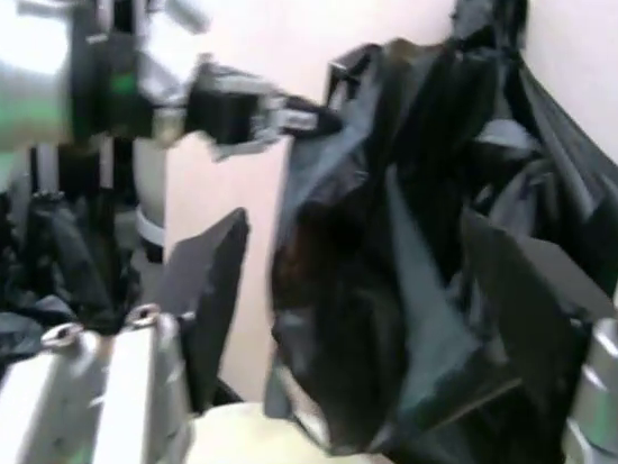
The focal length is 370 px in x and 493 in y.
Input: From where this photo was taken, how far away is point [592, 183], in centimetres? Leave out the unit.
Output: 31
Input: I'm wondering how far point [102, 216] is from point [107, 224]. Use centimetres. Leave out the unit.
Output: 2
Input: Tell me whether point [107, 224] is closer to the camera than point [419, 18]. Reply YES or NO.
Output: NO.
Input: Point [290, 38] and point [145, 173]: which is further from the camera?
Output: point [145, 173]
